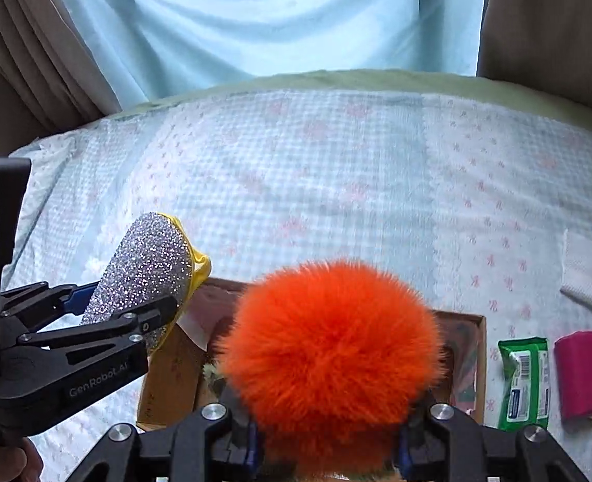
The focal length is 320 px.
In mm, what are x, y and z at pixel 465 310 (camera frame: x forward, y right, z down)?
(336, 202, 81)

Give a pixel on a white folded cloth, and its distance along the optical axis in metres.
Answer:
(589, 279), 0.290 metres

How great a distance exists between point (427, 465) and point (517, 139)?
1.920ft

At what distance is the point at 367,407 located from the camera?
67 millimetres

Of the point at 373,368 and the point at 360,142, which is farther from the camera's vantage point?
the point at 360,142

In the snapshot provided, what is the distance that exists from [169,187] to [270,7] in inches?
23.85

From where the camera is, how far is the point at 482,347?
226mm

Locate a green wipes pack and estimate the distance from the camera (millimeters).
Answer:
[524, 383], 246 millimeters

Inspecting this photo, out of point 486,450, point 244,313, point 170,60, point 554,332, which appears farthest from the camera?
point 170,60

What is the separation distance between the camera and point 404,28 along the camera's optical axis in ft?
2.34

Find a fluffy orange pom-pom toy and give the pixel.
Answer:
[330, 352]

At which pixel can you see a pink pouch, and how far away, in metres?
(581,373), 0.222 metres

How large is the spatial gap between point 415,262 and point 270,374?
1.140 feet

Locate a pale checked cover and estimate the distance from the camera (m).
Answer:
[350,186], 0.469 m

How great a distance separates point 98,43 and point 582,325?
1.48m

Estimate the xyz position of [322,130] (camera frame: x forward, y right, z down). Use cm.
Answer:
(54.7, 4.5, -19.9)

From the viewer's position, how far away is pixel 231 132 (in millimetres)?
612

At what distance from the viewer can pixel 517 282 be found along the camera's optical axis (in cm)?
33.3

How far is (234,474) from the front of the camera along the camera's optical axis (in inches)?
2.35

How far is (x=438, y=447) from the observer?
0.06 meters

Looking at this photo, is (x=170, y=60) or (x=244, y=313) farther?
(x=170, y=60)

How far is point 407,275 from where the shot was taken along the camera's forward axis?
37.8cm
